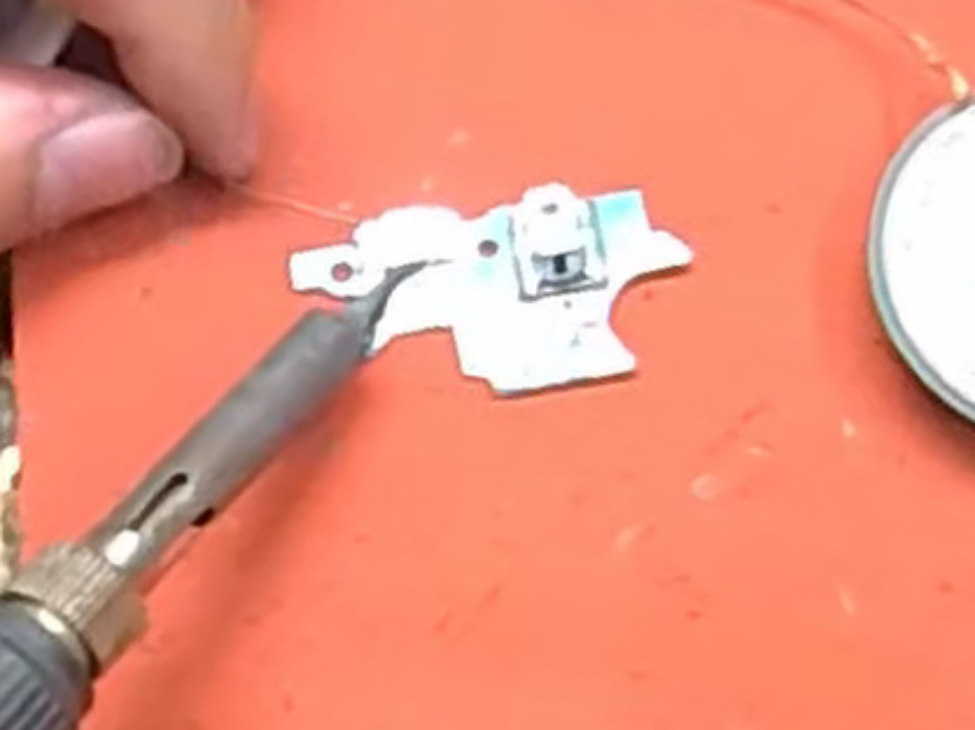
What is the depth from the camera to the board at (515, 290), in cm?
21.5
